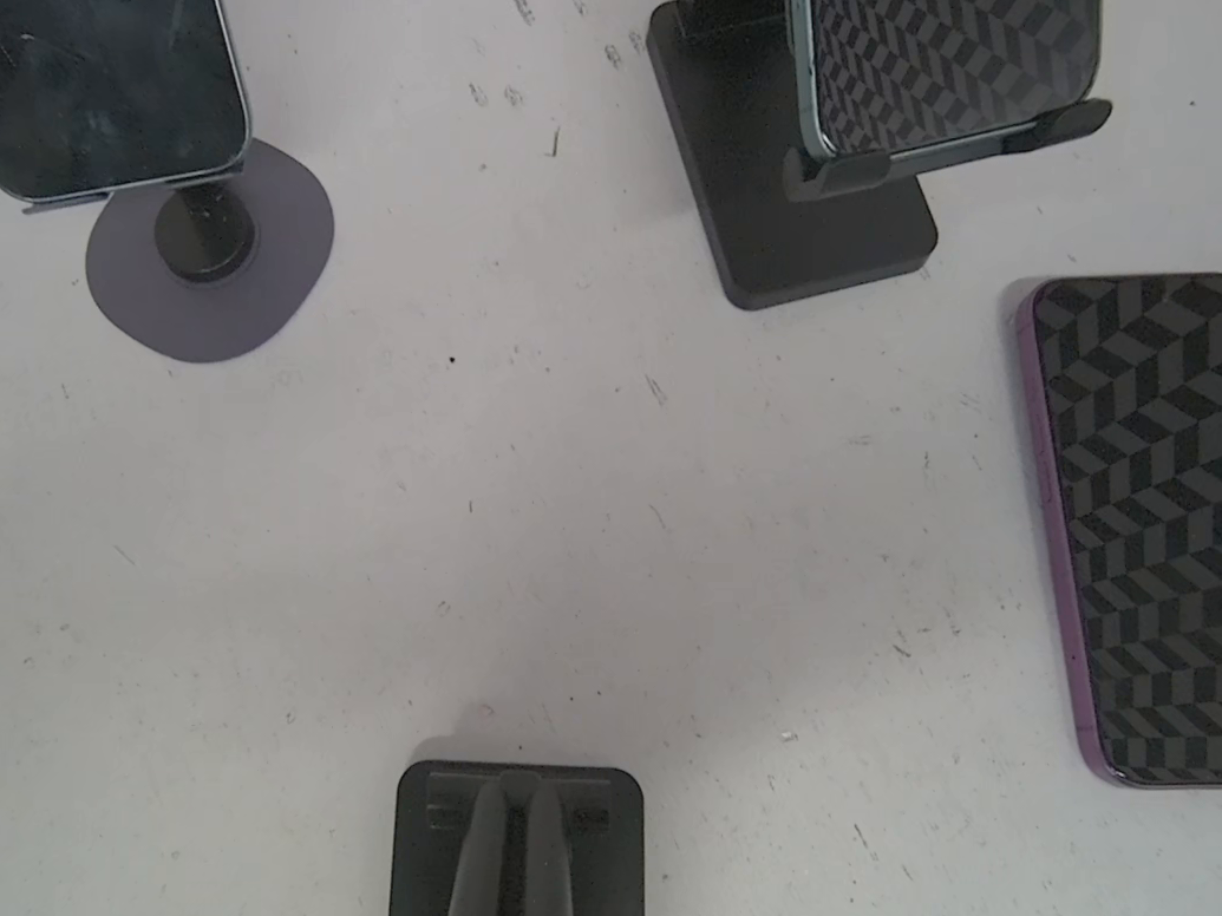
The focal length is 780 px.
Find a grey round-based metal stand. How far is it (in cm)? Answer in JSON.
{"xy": [242, 231], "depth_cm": 27.9}
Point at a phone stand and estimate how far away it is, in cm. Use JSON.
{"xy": [809, 227], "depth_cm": 26.7}
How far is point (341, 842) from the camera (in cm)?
23.2
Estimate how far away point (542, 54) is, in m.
0.298
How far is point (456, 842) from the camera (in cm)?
22.3
